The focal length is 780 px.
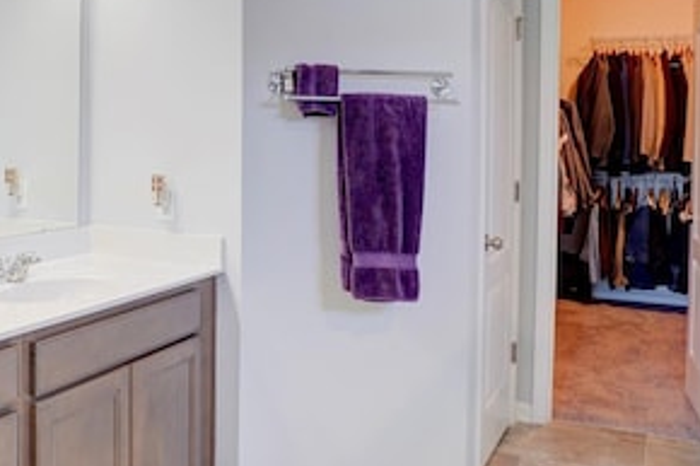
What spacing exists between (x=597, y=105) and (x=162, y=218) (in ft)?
14.7

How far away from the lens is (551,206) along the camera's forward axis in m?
3.92

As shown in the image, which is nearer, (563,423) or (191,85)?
(191,85)

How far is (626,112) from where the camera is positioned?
6259 millimetres

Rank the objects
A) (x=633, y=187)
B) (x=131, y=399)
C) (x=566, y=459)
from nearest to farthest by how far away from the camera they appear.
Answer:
(x=131, y=399)
(x=566, y=459)
(x=633, y=187)

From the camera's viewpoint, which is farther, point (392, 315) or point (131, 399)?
point (392, 315)

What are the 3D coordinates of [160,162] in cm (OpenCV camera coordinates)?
(-66, -24, 262)

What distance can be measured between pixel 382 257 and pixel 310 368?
467 mm

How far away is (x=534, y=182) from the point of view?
3896 mm

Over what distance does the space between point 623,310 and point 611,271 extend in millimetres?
317

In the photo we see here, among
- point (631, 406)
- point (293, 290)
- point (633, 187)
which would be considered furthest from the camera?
point (633, 187)

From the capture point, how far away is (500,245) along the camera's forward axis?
135 inches

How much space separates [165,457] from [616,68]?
16.3 feet

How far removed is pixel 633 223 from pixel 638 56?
48.9 inches

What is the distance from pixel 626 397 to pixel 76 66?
3202 millimetres

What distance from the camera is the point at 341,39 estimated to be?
2.65 meters

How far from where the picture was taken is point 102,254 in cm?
272

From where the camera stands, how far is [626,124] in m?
6.27

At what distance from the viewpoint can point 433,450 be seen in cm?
299

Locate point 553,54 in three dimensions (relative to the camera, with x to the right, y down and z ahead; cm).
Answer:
(92, -85, 380)

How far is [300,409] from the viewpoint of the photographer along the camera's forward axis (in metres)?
2.75

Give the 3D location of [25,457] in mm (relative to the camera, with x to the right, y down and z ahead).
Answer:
(-783, 542, 1834)

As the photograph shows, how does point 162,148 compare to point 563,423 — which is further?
point 563,423
